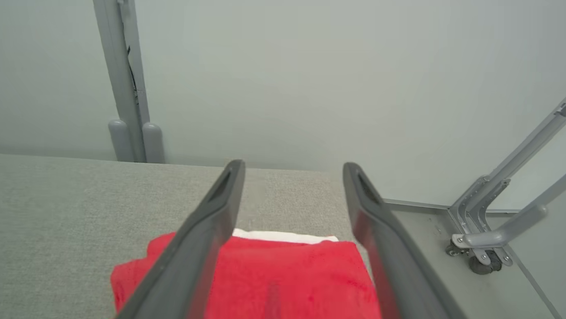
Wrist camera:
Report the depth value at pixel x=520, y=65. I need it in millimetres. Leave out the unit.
578

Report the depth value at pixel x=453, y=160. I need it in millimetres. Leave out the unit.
779

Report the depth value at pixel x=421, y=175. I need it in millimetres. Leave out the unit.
806

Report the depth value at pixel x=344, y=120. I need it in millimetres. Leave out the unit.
640

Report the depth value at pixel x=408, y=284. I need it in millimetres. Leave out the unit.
58

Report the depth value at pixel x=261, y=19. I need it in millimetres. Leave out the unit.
474

